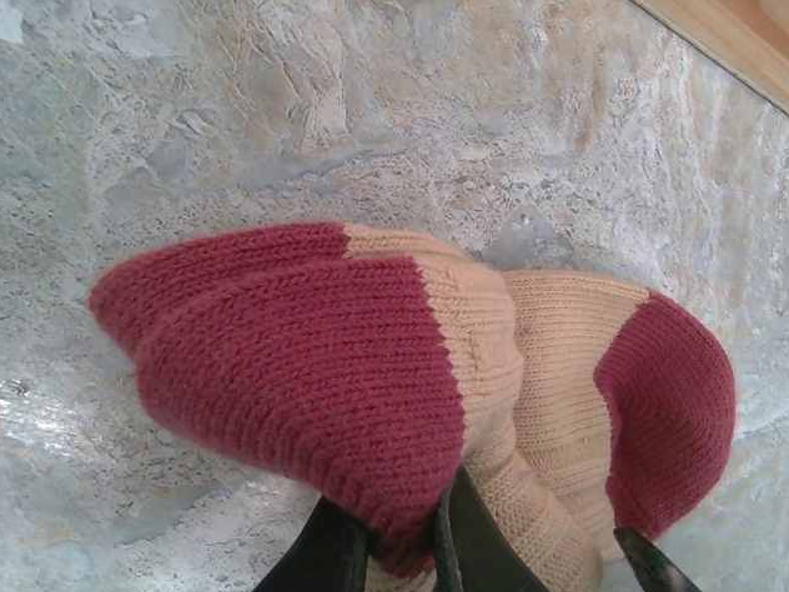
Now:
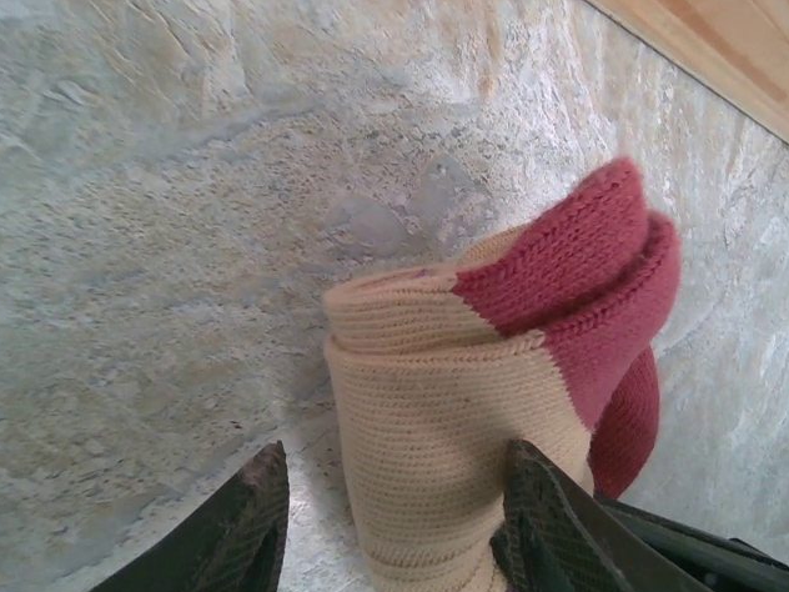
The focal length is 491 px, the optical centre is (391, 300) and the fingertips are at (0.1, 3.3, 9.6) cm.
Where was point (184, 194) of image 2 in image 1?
[275, 220]
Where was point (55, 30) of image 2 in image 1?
[188, 68]
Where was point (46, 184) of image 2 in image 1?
[160, 201]
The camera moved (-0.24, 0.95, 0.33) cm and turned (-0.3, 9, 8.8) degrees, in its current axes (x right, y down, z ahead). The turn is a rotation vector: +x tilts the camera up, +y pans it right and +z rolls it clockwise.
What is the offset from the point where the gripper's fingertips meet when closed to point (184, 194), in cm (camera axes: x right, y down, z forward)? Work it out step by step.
In image 1: (275, 220)
Lens distortion: small
Corrected for the turn = (275, 220) rotated by (0.3, -9, -8.8) degrees = (178, 239)
Disparity in y = 239 − 194 = 45 px
Pixels from centre = 239 − 300 = -61 px
Depth = (focal length × move down − pixels from centre × move ahead) ÷ disparity = (491 × 0.95 − (-61) × 0.33) ÷ 45 = (466.45 − (-20.13)) ÷ 45 = 486.58 ÷ 45 = 10.8 cm
Right of the camera = (x − centre x) × depth ÷ focal length = (184 − 391) × 10.8 ÷ 491 = -4.6 cm
Down from the camera = (y − centre y) × depth ÷ focal length = (194 − 300) × 10.8 ÷ 491 = -2.3 cm
Offset = (right, down, depth) − fingertips = (-4.6, -2.3, 10.8) − (0.1, 3.3, 9.6) = (-4.7, -5.6, 1.2) cm
Would the fingertips close on that exact spot? no
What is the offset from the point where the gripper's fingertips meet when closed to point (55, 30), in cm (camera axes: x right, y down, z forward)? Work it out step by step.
In image 1: (188, 68)
Lens distortion: small
Corrected for the turn = (188, 68) rotated by (0.3, -9, -8.8) degrees = (52, 87)
Disparity in y = 87 − 30 = 57 px
Pixels from centre = 87 − 300 = -213 px
Depth = (focal length × move down − pixels from centre × move ahead) ÷ disparity = (491 × 0.95 − (-213) × 0.33) ÷ 57 = (466.45 − (-70.29)) ÷ 57 = 536.74 ÷ 57 = 9.4 cm
Right of the camera = (x − centre x) × depth ÷ focal length = (55 − 391) × 9.4 ÷ 491 = -6.4 cm
Down from the camera = (y − centre y) × depth ÷ focal length = (30 − 300) × 9.4 ÷ 491 = -5.2 cm
Offset = (right, down, depth) − fingertips = (-6.4, -5.2, 9.4) − (0.1, 3.3, 9.6) = (-6.5, -8.5, -0.2) cm
Would the fingertips close on that exact spot? no
